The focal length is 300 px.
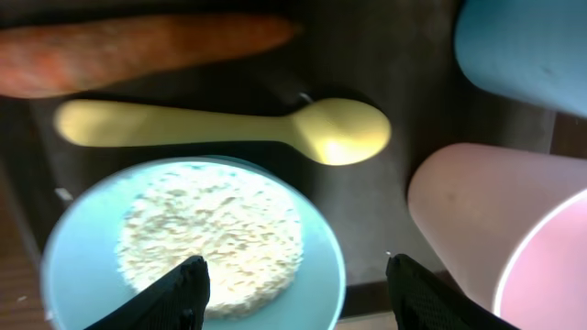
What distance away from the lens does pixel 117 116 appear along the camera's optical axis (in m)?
0.137

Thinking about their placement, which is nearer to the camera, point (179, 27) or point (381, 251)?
point (179, 27)

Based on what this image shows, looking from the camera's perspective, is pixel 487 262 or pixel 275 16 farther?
pixel 275 16

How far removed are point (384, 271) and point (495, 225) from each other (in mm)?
101

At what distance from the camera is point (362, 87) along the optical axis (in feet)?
0.497

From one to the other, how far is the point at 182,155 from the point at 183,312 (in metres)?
0.086

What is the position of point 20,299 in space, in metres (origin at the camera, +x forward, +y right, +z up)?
(0.165, -0.154, -0.075)

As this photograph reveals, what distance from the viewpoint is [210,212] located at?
152 millimetres

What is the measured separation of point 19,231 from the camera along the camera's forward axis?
15.2 cm

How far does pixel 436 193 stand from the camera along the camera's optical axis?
5.39 inches

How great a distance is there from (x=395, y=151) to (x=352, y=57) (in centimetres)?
5.6

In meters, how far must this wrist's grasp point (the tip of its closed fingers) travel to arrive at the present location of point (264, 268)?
0.074

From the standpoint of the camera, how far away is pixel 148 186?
0.469ft

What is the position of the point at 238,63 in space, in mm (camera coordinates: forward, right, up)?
(141, -27, 48)

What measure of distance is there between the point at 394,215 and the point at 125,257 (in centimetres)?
14.7

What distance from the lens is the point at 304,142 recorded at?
14.6cm

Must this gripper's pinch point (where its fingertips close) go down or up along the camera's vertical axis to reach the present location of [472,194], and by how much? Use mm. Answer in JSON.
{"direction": "up", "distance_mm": 22}

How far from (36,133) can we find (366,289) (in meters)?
0.197

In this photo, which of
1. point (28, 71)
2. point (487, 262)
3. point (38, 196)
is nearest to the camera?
point (487, 262)

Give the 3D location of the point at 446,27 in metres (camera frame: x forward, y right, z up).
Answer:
(0.148, 0.075, 0.069)

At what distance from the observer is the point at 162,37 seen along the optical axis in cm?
12.1

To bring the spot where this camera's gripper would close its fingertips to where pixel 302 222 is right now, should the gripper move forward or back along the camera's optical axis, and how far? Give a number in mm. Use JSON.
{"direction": "forward", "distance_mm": 60}

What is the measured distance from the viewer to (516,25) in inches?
4.12

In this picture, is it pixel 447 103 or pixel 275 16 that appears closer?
pixel 275 16

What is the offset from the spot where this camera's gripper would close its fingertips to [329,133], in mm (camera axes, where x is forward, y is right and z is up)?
(47, 17, 49)

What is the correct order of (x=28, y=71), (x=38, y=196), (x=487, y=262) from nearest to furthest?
(x=487, y=262) → (x=28, y=71) → (x=38, y=196)

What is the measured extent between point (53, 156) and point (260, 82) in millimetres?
108
